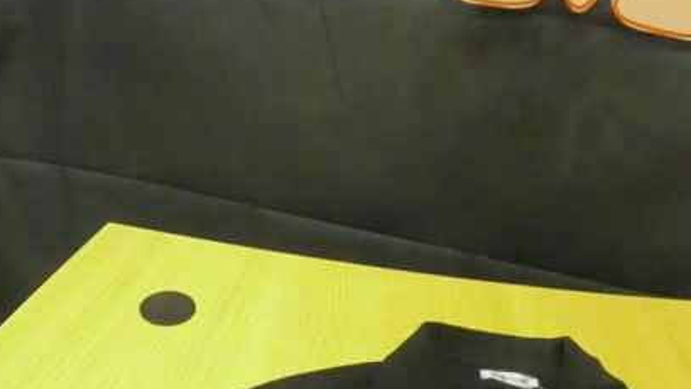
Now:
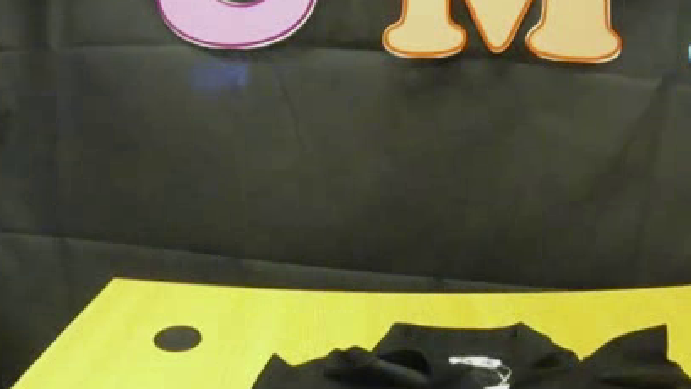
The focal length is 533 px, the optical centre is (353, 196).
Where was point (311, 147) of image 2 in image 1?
[350, 94]
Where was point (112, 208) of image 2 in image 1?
[120, 142]
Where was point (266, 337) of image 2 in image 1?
[268, 317]
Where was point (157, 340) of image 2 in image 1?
[145, 308]
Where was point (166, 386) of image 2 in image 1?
[147, 368]
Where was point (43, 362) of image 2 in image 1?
[10, 325]
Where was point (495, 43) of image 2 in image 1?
[577, 0]
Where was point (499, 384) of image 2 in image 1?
out of view
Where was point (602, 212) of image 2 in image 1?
[662, 206]
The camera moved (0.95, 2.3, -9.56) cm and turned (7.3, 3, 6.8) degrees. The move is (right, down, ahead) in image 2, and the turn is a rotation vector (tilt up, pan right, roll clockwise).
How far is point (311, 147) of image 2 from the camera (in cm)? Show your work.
Same point in image 1: (350, 94)
Lens distortion: too large to triangulate
Estimated depth ≈ 76.4 cm
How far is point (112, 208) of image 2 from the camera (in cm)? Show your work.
Same point in image 1: (120, 142)
Lens distortion: too large to triangulate
Estimated depth ≈ 80.3 cm
